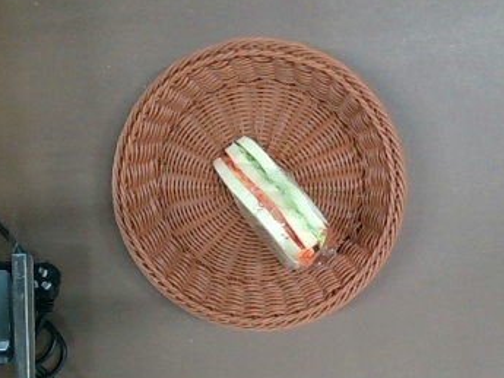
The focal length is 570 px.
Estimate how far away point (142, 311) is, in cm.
65.3
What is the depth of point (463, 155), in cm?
60.4
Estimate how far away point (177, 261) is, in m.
0.611
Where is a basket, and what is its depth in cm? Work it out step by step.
Location: (173, 172)
Edge pixels: (111, 184), (405, 184)
Span in the image = 405 − 111 = 294 px
Actual span ≈ 29.1 cm
Distance = focal length × actual span ÷ span in the image = 570 × 29.1 ÷ 294 = 56.4 cm
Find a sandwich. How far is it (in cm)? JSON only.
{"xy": [270, 203], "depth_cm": 52.7}
